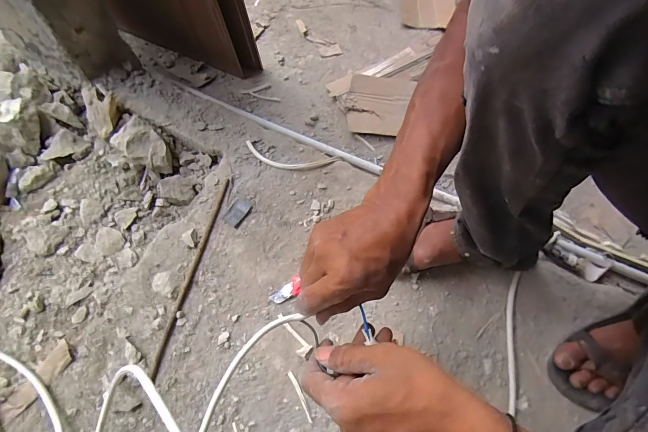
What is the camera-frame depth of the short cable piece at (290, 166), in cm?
66.5
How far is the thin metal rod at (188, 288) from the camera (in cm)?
56.3
